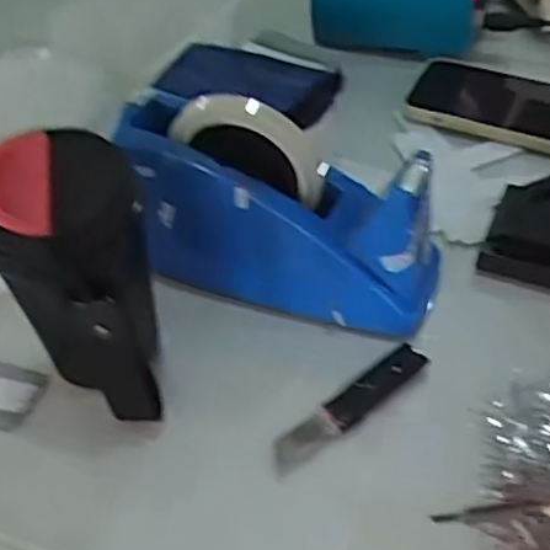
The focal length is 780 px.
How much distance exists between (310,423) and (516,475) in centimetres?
11.2

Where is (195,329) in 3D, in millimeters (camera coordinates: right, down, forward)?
(-52, 35, 504)

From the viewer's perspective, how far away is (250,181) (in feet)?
1.531

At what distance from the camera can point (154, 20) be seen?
2.227ft

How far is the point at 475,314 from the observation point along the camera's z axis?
488 mm

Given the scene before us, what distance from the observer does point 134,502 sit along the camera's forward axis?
1.361 feet

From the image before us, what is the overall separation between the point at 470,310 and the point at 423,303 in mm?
32

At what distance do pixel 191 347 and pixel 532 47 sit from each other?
41.1cm

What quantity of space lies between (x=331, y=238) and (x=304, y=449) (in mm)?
125

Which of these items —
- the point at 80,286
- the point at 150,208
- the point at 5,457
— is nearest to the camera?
the point at 80,286

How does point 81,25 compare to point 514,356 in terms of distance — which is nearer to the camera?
point 514,356

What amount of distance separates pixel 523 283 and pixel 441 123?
17.1cm

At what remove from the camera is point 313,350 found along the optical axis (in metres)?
0.483

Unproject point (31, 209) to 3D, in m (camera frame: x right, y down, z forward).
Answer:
(-0.117, -0.031, 0.374)

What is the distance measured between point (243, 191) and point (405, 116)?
227 millimetres

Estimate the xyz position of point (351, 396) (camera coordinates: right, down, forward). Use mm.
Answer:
(44, 70, 450)

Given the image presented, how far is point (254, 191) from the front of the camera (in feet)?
1.529

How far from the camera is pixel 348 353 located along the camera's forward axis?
0.470m

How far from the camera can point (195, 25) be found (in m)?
0.680

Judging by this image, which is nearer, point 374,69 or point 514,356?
point 514,356

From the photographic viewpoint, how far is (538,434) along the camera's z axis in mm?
425

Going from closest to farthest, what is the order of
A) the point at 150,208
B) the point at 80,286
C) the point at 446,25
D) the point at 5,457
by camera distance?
1. the point at 80,286
2. the point at 5,457
3. the point at 150,208
4. the point at 446,25

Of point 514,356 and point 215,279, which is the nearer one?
point 514,356
